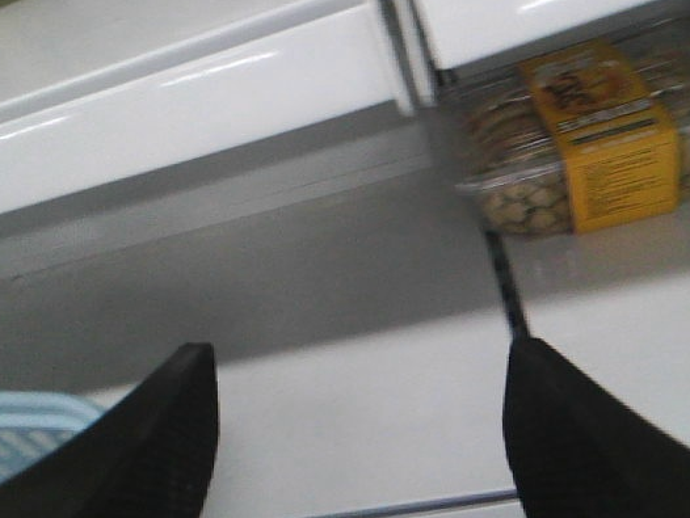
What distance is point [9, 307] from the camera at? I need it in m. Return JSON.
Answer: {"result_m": 0.723}
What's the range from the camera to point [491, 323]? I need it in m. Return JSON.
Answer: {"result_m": 0.473}
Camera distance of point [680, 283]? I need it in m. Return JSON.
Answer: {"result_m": 0.436}
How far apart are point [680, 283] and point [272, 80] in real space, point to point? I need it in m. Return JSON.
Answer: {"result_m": 0.350}
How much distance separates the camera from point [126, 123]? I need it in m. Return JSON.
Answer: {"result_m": 0.211}
